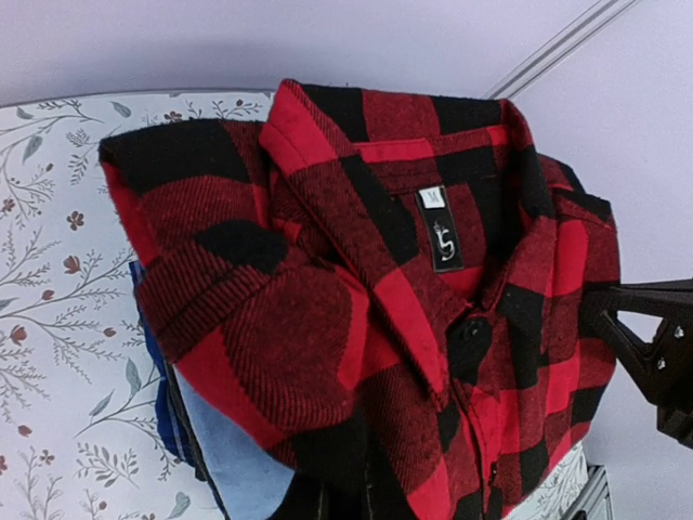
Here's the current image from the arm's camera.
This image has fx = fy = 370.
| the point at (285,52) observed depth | 14.7 in |
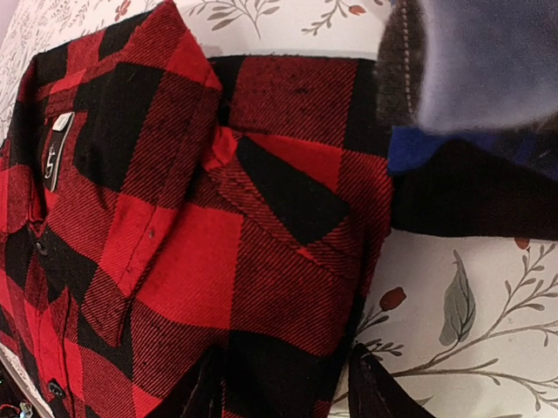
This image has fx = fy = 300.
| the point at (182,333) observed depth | 3.2 in |
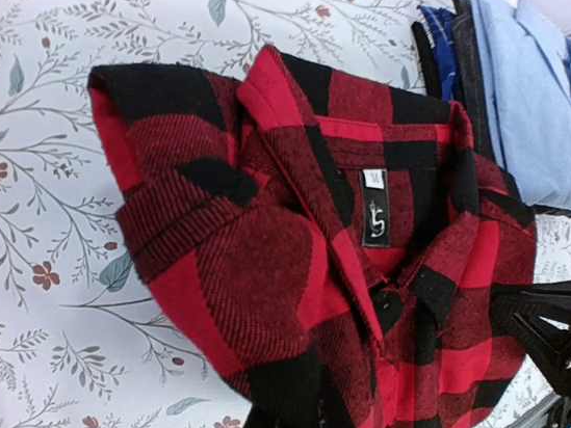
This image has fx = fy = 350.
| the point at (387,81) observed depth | 12.1 in |
